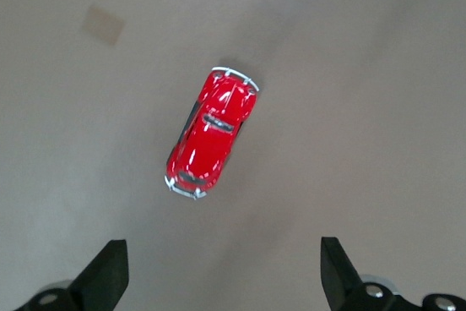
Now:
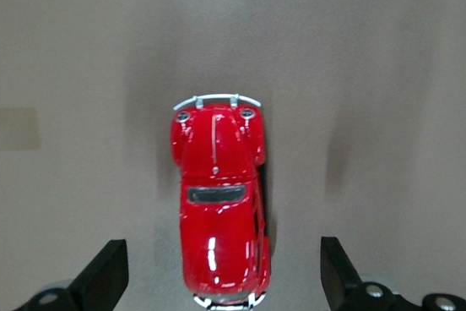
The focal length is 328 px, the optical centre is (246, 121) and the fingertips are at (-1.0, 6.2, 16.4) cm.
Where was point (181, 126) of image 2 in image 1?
[213, 80]
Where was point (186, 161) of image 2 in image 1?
[209, 100]
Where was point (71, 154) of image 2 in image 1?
[132, 60]
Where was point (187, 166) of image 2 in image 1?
[209, 103]
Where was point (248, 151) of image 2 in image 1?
[242, 111]
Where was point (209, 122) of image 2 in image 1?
[231, 87]
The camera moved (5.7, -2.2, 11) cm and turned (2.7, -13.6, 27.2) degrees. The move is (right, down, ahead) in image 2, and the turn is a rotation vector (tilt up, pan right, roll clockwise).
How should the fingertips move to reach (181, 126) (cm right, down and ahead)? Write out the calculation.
In image 1: (213, 80)
Lens distortion: small
Corrected for the turn = (213, 80) rotated by (-2.7, 13.6, -27.2) degrees = (277, 96)
Disparity in x = 277 - 181 = 96 px
Pixels from centre = 277 - 246 = 31 px
Depth = (focal length × move right - pixels from centre × move ahead) / disparity = (328 × 5.7 - 31 × 11) / 96 = (1869.6 - 341) / 96 = 1528.6 / 96 = 15.9 cm
Right of the camera = (x - centre x) × depth / focal length = (181 - 246) × 15.9 / 328 = -3.2 cm
Down from the camera = (y - centre y) × depth / focal length = (126 - 121) × 15.9 / 328 = 0.2 cm
From the fingertips = (right, down, depth) - fingertips = (-3.2, 0.2, 15.9) - (-1.0, 6.2, 16.4) = (-2.2, -6.0, -0.5) cm
Between the fingers? no
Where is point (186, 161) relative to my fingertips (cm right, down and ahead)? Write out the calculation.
In image 1: (209, 100)
Lens distortion: small
Corrected for the turn = (209, 100) rotated by (-2.7, 13.6, -27.2) degrees = (282, 116)
Disparity in x = 282 - 186 = 96 px
Pixels from centre = 282 - 246 = 36 px
Depth = (focal length × move right - pixels from centre × move ahead) / disparity = (328 × 5.7 - 36 × 11) / 96 = (1869.6 - 396) / 96 = 1473.6 / 96 = 15.3 cm
Right of the camera = (x - centre x) × depth / focal length = (186 - 246) × 15.3 / 328 = -2.8 cm
Down from the camera = (y - centre y) × depth / focal length = (161 - 121) × 15.3 / 328 = 1.9 cm
From the fingertips = (right, down, depth) - fingertips = (-2.8, 1.9, 15.3) - (-1.0, 6.2, 16.4) = (-1.8, -4.3, -1.1) cm
Between the fingers? no
